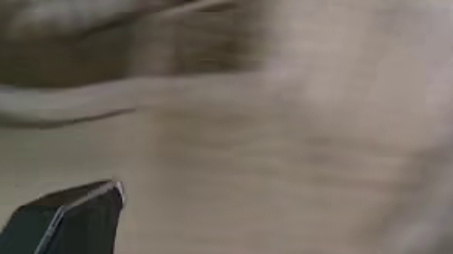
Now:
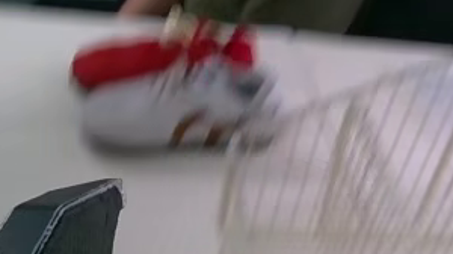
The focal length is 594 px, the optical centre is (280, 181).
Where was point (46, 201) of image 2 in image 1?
on the gripper
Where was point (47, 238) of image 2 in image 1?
on the gripper
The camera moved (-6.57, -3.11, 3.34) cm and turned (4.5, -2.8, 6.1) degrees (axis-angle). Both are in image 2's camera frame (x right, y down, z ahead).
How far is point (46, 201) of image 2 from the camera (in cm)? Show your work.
Same point in image 1: it moves with the camera, so can't triangulate
Estimated depth: about 8.1 cm
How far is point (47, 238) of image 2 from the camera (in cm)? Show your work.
Same point in image 1: it moves with the camera, so can't triangulate
Estimated depth: about 7.2 cm
